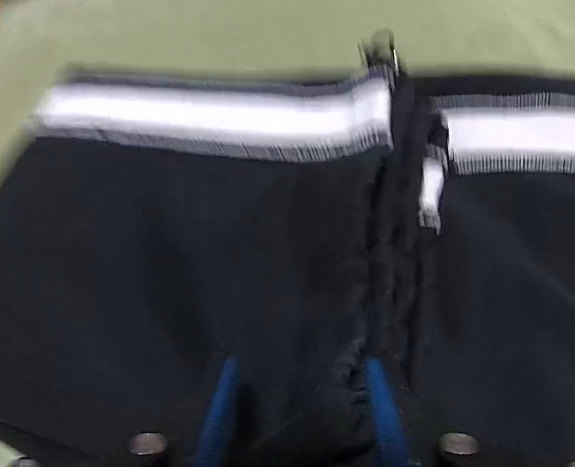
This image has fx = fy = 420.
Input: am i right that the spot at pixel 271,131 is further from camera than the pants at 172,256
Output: yes
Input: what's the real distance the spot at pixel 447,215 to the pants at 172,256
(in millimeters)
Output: 131 mm
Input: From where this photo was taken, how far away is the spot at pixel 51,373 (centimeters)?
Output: 17.2 cm
